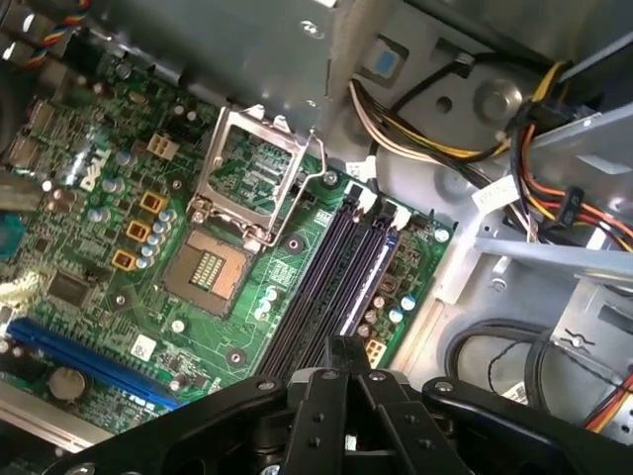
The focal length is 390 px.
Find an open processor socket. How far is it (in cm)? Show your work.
Position in the image: (210, 267)
Edges: (176, 256), (239, 287)
Size in the image = sqrt((239 - 176)**2 + (287 - 256)**2) = 70 px
Actual size ~ 4.0 cm
Depth = focal length * actual size / size in the image = 390 * 4.0 / 70 = 22.3 cm
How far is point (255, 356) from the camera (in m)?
0.229
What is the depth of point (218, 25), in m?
0.124
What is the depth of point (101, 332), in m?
0.227
